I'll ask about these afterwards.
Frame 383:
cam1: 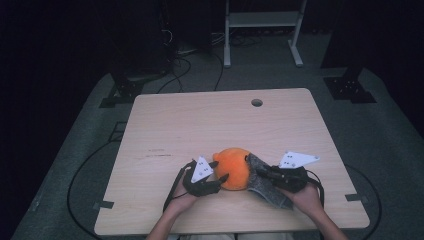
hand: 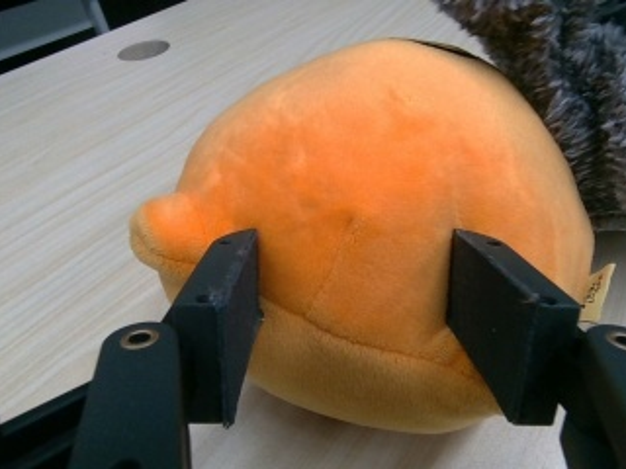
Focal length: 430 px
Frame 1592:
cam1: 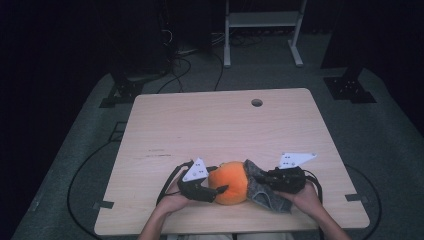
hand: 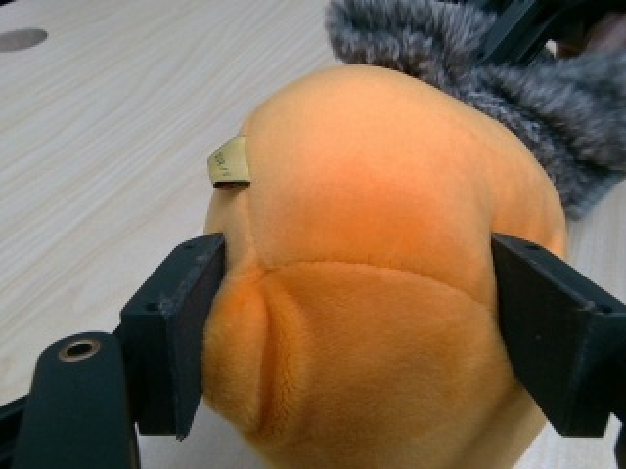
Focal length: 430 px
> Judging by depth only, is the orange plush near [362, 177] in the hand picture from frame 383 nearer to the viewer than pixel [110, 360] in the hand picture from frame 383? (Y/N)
N
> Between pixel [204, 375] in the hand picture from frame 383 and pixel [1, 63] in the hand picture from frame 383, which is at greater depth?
I'd go with pixel [1, 63] in the hand picture from frame 383.
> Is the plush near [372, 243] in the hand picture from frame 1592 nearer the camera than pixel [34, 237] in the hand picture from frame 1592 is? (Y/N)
Y
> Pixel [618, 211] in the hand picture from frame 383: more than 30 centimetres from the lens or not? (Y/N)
N
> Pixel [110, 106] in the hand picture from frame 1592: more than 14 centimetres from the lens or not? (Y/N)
Y
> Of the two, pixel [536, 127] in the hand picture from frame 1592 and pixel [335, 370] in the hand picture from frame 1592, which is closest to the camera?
Pixel [335, 370] in the hand picture from frame 1592 is in front.
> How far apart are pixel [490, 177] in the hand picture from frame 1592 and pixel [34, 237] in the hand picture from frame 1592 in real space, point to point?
22.5 centimetres
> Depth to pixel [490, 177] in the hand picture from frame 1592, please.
About 9.6 centimetres from the camera.
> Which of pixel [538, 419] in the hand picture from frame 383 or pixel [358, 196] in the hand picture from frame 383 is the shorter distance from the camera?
Pixel [538, 419] in the hand picture from frame 383 is closest.
